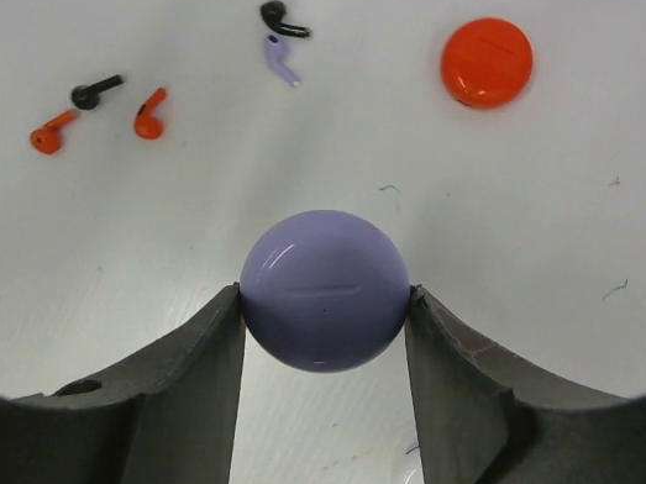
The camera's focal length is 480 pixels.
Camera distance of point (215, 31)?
29.2 cm
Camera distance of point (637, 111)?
26.1 cm
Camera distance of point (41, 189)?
29.8 cm
